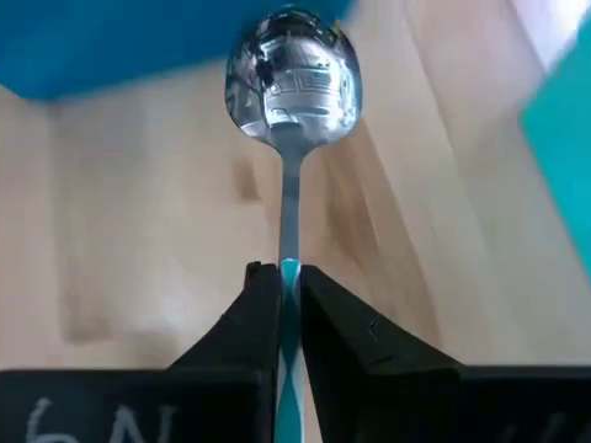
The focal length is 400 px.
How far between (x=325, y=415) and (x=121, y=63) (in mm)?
162

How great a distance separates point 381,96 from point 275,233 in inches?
3.28

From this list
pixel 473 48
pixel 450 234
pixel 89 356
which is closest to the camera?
pixel 89 356

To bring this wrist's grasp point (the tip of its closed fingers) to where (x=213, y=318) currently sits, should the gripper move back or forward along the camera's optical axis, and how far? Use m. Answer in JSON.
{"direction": "forward", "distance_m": 0.051}

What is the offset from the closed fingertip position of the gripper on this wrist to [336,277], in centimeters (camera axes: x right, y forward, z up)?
(1.6, 5.9, -0.5)

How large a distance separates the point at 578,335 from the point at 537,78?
0.118m

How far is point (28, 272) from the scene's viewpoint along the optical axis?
0.159m

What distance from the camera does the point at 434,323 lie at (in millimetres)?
166

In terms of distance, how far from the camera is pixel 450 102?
19.5 cm

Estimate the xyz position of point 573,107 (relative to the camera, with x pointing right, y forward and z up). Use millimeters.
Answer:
(102, 157, 42)

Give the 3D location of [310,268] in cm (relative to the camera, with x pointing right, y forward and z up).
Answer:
(0.4, 10.5, -1.2)

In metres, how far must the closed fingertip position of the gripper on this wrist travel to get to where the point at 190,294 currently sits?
0.069

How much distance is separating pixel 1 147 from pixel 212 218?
0.106 meters

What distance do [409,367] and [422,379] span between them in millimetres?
15

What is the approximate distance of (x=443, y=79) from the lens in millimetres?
198

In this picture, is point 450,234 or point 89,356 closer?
point 89,356

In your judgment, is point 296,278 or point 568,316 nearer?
point 296,278

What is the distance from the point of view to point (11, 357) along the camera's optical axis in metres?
0.150

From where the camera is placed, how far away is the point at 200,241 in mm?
168

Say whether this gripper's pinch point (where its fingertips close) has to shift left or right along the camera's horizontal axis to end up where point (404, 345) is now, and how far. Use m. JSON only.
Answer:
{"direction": "right", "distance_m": 0.017}

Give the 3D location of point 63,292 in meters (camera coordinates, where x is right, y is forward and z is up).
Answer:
(-0.097, 0.158, -0.030)

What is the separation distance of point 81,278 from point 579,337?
0.203 m

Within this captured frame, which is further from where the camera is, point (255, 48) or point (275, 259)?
point (275, 259)

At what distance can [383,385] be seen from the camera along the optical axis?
2.13 inches

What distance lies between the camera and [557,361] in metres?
0.166

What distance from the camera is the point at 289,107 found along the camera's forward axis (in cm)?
10.5

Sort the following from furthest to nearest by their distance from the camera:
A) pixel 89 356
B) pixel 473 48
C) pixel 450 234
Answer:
1. pixel 473 48
2. pixel 450 234
3. pixel 89 356
